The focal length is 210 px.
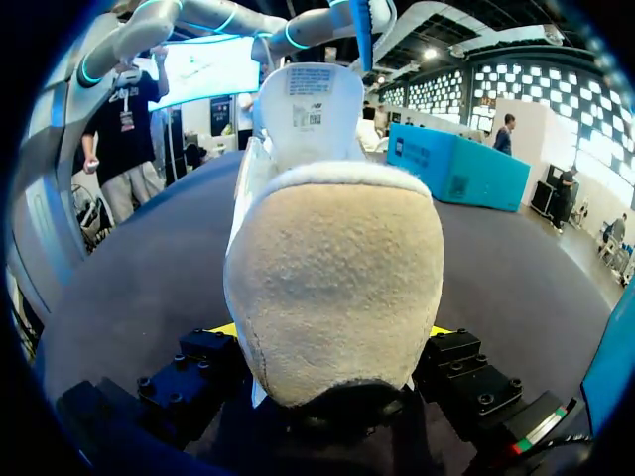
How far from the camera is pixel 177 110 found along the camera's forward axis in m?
1.901

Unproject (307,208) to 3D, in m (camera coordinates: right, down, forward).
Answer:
(-0.006, -0.009, 0.052)

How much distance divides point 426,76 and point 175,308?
27.807 ft

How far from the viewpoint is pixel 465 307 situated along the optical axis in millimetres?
157

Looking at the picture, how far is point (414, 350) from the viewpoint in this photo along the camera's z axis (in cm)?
6.1

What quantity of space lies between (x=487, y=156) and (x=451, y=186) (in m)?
0.117

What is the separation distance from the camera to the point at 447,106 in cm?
490.3

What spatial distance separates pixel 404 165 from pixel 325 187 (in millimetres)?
552

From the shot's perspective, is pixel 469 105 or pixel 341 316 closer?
pixel 341 316

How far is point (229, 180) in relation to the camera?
16.63 inches

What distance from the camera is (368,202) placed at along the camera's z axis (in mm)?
53

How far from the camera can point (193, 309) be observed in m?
0.139

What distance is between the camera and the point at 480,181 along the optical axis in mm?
351

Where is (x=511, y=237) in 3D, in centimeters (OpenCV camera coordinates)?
(33.3, -1.2, 28.0)

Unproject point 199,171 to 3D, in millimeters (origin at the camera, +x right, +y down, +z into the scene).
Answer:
(-401, -222, 517)

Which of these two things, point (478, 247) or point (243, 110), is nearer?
point (478, 247)

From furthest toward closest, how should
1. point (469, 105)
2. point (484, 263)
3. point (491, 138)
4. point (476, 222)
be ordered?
1. point (469, 105)
2. point (491, 138)
3. point (476, 222)
4. point (484, 263)

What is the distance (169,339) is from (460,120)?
7361 mm

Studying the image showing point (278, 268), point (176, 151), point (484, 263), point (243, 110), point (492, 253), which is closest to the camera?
point (278, 268)

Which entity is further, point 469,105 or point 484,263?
point 469,105

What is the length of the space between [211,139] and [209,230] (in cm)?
451.2

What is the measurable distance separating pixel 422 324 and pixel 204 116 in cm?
474.1

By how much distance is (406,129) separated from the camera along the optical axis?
48.8cm
